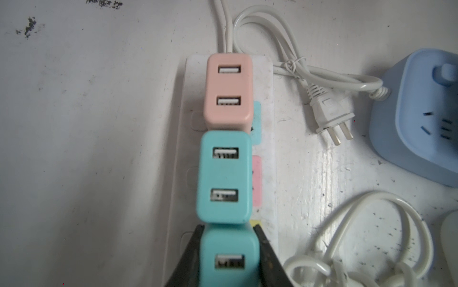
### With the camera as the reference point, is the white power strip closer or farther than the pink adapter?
Farther.

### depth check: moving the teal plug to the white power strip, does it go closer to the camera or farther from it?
Farther.

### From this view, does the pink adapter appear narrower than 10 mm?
No.

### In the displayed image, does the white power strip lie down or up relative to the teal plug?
Up.

